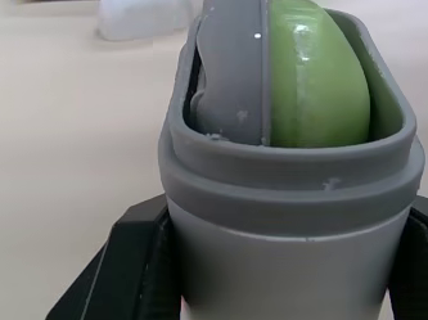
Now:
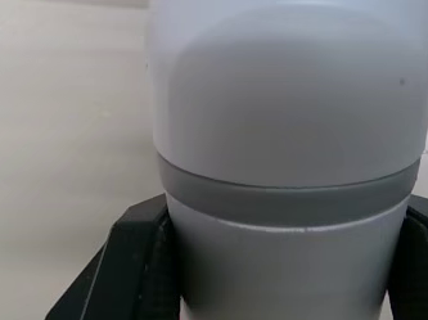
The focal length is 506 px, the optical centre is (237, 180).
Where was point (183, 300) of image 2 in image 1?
on the gripper
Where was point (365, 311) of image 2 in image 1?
on the gripper
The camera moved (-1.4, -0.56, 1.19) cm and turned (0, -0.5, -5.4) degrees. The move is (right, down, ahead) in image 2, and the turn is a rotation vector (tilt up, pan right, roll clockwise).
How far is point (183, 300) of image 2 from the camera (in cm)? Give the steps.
Match in image 1: it moves with the camera, so can't triangulate
Depth ≈ 9.1 cm
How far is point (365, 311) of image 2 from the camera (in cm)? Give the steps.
Match in image 1: it moves with the camera, so can't triangulate
Depth ≈ 8.4 cm
